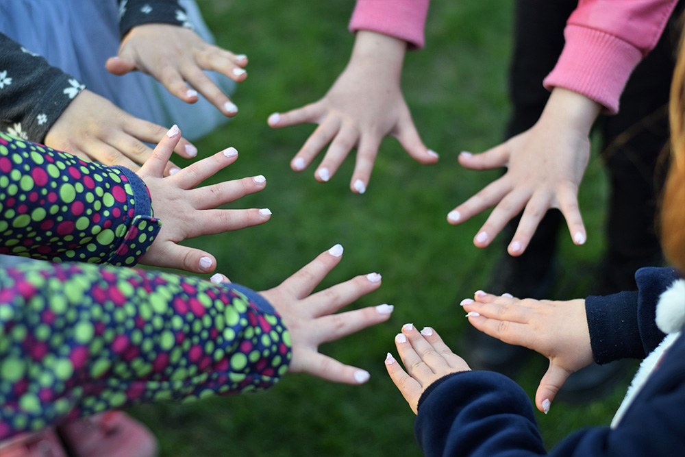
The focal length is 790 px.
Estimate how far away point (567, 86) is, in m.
0.68
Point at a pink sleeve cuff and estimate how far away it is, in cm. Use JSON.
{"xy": [594, 66], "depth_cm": 67.6}
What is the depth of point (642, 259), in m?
0.83
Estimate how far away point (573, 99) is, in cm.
68.8
